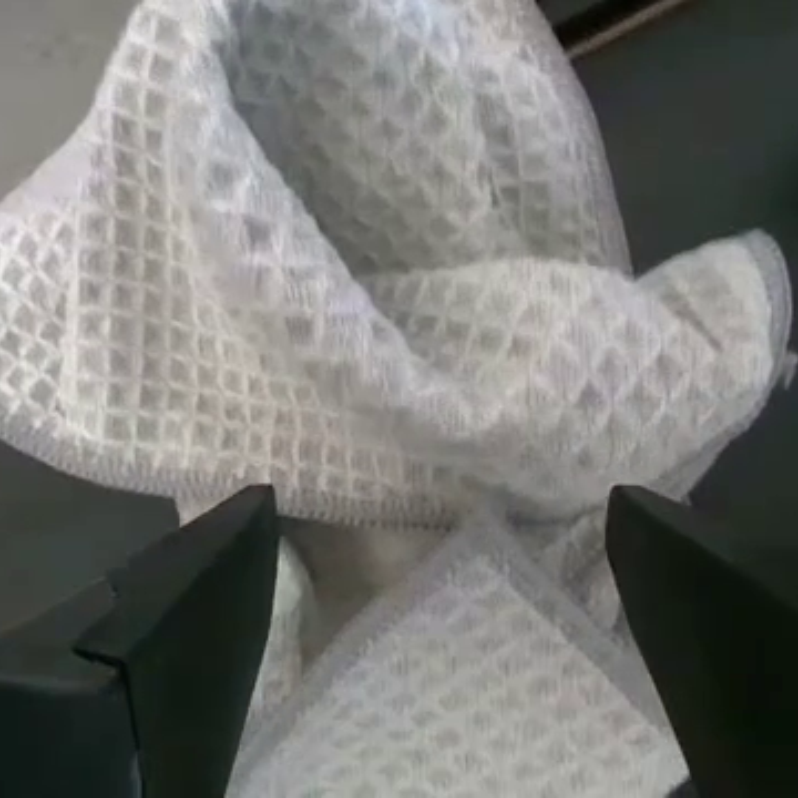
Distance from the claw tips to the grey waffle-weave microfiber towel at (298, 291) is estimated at 0.044 metres.
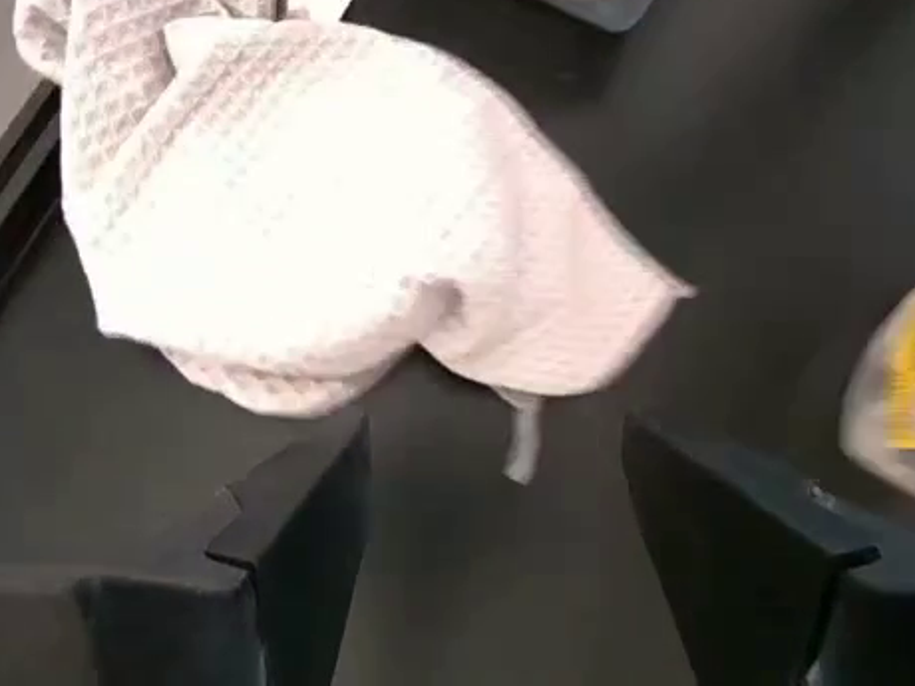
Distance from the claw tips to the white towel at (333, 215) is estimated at 0.143 metres.
